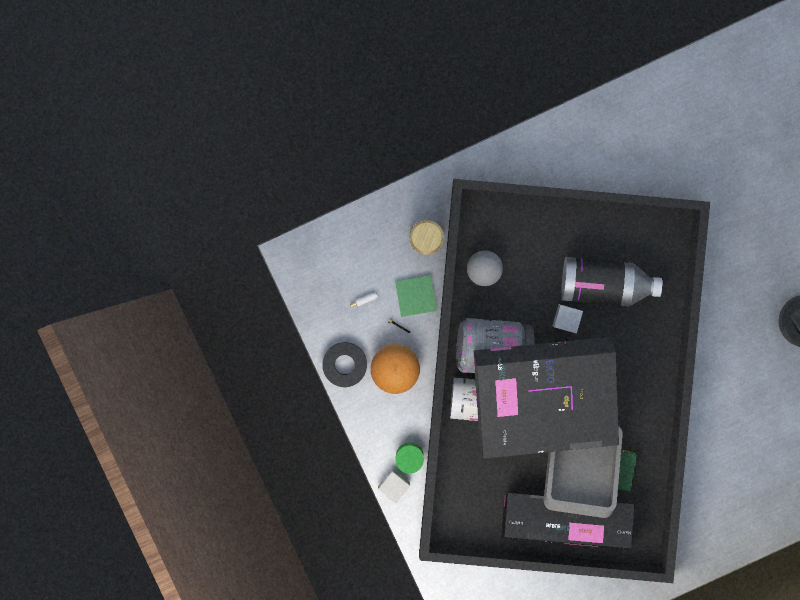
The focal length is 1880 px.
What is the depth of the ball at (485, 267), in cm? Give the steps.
Physical size ≈ 5.5 cm
Edges: (485, 250), (485, 285)
Apparent size = 285 - 250 = 35 px
Distance from the camera = focal length × physical size / apparent size = 1880 × 5.5 / 35 = 295.4 cm
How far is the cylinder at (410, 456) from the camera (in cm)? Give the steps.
Physical size ≈ 4.9 cm
Edges: (410, 442), (410, 473)
Apparent size = 473 - 442 = 31 px
Distance from the camera = focal length × physical size / apparent size = 1880 × 4.9 / 31 = 297.2 cm
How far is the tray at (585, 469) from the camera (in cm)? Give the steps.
Physical size ≈ 11.4 cm
Edges: (547, 466), (618, 472)
Apparent size = √((618 - 547)² + (472 - 466)²) = 71 px
Distance from the camera = focal length × physical size / apparent size = 1880 × 11.4 / 71 = 301.9 cm
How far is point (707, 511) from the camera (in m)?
3.021
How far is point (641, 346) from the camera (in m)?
3.007
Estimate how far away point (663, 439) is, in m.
3.014
